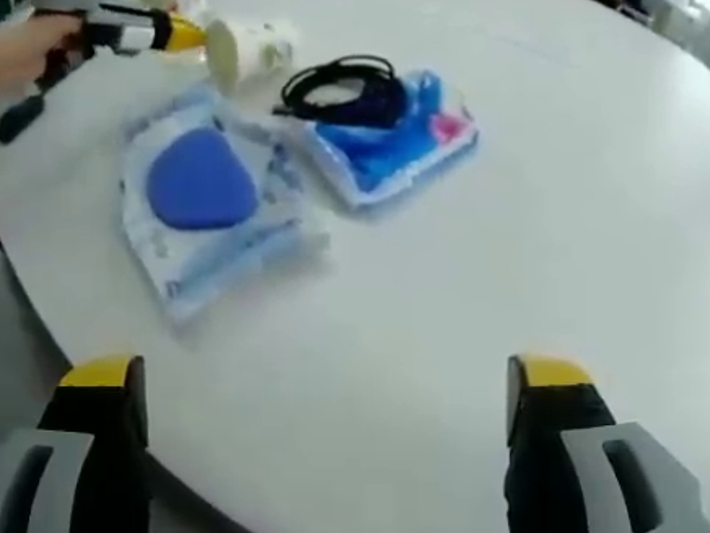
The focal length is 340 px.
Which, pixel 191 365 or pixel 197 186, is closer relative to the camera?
pixel 191 365

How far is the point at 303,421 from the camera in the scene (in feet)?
0.54

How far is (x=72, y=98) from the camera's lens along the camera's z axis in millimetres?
324

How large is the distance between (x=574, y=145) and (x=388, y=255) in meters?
0.22

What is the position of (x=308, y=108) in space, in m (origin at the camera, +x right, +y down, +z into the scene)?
(-0.036, -0.124, 0.250)

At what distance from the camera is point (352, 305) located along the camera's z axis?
0.640 feet

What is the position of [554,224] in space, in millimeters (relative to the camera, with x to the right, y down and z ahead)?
(146, -25, 221)

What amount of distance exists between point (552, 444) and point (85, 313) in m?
0.26

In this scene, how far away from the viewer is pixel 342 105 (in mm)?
255

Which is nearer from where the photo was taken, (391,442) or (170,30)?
(391,442)

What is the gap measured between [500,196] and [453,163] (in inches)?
1.75

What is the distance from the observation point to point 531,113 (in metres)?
0.28

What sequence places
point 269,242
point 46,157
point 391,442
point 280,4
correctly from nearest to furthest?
point 391,442 → point 269,242 → point 46,157 → point 280,4

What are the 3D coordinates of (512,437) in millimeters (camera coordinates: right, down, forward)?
(47, 52, 86)

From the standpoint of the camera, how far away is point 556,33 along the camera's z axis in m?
0.40

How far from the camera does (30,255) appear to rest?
0.20 meters

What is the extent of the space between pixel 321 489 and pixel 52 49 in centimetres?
37.1

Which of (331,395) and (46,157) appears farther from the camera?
(46,157)

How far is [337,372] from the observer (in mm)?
177

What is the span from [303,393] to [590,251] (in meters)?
0.21

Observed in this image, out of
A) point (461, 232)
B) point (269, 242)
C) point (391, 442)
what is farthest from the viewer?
point (461, 232)

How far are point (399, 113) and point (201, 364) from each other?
22.6cm

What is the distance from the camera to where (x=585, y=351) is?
0.18 m
